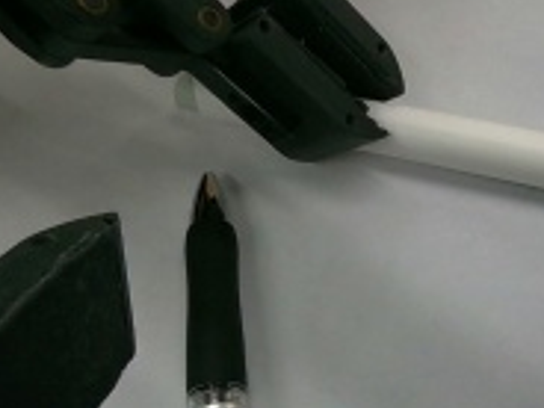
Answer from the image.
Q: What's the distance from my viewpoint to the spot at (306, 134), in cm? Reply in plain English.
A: The depth of the spot at (306, 134) is 14.5 cm.
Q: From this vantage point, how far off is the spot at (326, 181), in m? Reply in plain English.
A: The distance from the camera to the spot at (326, 181) is 0.159 m.
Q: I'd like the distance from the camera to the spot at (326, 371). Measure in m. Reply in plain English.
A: The distance between the lens and the spot at (326, 371) is 0.133 m.
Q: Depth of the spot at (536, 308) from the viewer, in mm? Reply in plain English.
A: From where the picture was taken, the spot at (536, 308) is about 128 mm away.
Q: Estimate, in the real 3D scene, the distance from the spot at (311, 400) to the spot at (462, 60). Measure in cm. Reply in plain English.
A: The spot at (311, 400) and the spot at (462, 60) sit about 9.8 cm from each other.
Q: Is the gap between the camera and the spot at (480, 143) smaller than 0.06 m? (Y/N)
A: N.
